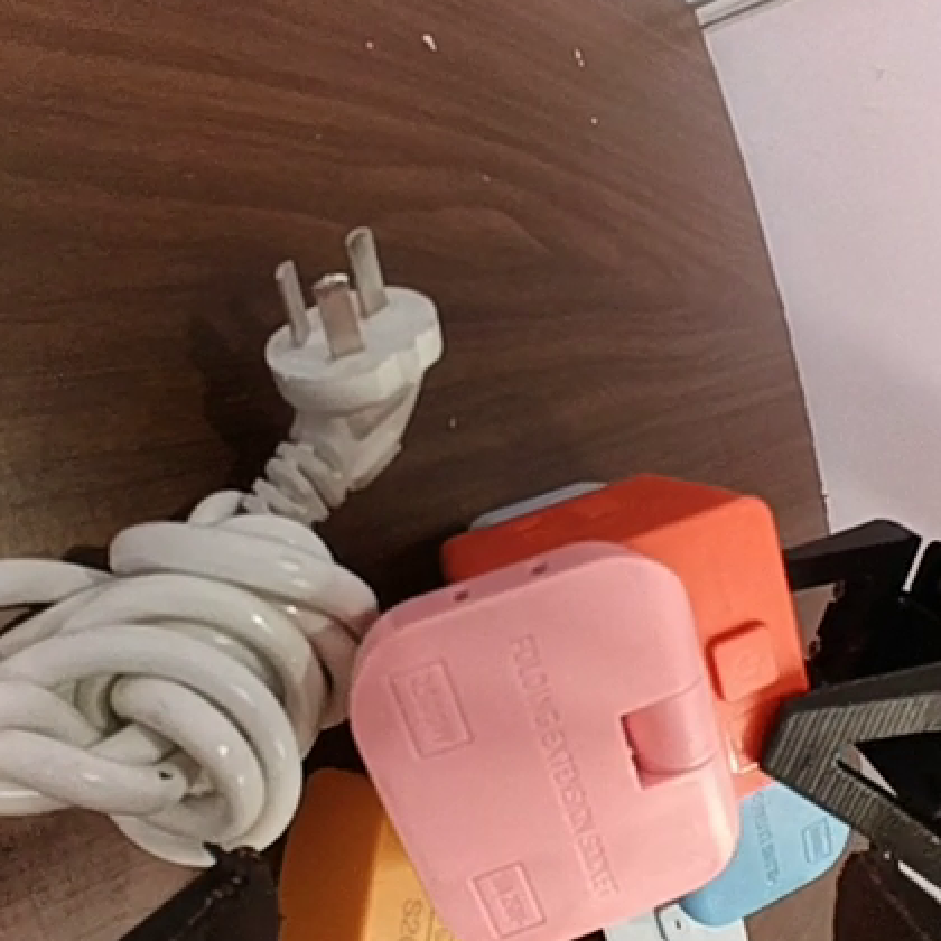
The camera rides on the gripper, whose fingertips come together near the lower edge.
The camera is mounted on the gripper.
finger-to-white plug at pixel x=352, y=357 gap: 98 mm
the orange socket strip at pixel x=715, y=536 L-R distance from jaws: 28 mm to the right
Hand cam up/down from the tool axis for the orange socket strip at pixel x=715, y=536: Up
